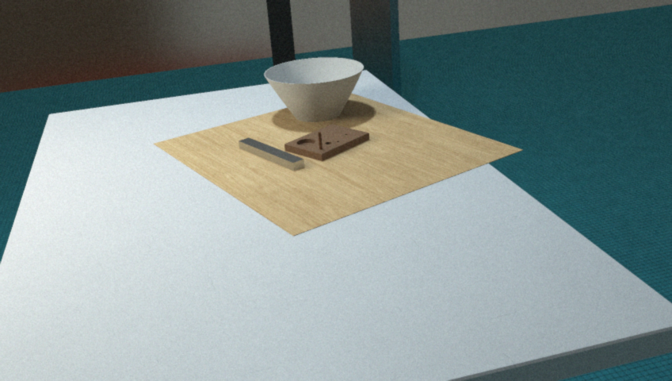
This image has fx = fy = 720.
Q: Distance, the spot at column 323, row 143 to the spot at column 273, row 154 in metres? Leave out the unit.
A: 0.083
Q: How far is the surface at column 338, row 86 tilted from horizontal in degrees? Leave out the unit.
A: 63
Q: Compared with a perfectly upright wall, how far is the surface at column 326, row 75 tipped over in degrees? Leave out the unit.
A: 30
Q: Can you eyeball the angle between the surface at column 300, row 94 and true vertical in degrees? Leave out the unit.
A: 29
